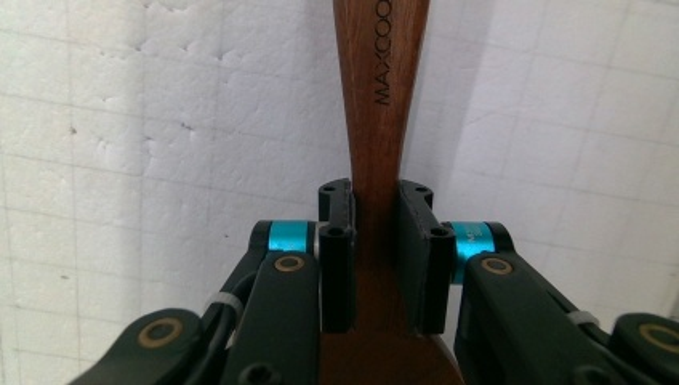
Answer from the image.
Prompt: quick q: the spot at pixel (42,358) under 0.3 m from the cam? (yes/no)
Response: yes

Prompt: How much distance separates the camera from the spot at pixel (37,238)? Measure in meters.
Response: 0.123 m

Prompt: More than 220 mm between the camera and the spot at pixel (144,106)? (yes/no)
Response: no

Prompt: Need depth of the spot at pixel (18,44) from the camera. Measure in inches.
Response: 4.2 in

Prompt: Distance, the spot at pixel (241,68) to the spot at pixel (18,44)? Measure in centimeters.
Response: 6.9 cm

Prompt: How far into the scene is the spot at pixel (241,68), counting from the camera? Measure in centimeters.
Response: 10.8 cm

